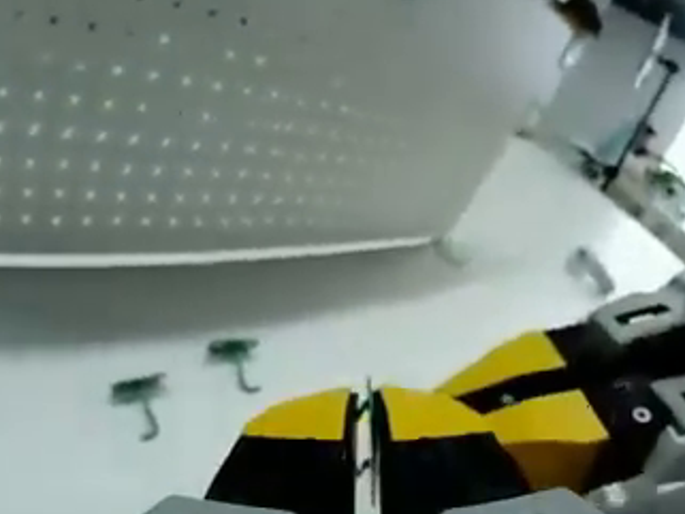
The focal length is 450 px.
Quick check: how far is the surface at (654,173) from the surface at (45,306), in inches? About 165.9 in.
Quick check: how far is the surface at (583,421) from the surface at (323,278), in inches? About 16.0 in.
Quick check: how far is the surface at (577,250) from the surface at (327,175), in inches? About 25.7 in.
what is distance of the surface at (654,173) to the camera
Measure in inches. The depth is 127.5 in.
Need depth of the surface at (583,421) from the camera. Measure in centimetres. The surface at (583,421) sits about 10.0 cm away.
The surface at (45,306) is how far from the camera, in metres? It's about 0.300 m away.
